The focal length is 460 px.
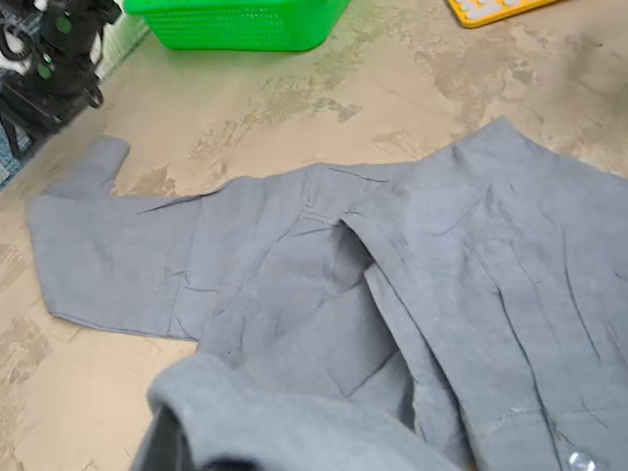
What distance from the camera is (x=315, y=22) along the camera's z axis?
59.6 cm

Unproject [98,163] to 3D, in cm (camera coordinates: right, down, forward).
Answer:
(-30.1, -9.1, 59.1)

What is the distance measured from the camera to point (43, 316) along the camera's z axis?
1.503ft

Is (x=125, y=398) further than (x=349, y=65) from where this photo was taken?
No

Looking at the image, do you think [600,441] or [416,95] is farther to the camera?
[416,95]

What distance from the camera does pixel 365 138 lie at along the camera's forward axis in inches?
20.24

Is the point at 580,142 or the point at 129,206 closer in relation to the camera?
the point at 580,142

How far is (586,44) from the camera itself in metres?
0.524

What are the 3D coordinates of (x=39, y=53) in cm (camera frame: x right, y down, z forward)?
(-27.1, -16.7, 39.1)

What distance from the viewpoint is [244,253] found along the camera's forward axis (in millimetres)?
449

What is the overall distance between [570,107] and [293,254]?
0.926 ft

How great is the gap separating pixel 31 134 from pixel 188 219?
18.9cm

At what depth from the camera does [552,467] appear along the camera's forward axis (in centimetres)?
31.5

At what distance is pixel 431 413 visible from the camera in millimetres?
328

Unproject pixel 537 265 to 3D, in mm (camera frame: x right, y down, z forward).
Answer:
(142, 15, 367)

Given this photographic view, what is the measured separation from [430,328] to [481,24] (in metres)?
0.387

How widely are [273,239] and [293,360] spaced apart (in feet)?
0.387

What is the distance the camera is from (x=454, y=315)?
1.156ft

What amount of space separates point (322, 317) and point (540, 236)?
16.1 centimetres

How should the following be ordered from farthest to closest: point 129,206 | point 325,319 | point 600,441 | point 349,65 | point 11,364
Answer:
point 349,65
point 129,206
point 11,364
point 325,319
point 600,441

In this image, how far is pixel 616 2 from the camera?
0.552 m

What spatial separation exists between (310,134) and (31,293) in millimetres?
364

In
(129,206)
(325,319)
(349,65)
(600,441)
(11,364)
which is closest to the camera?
(600,441)
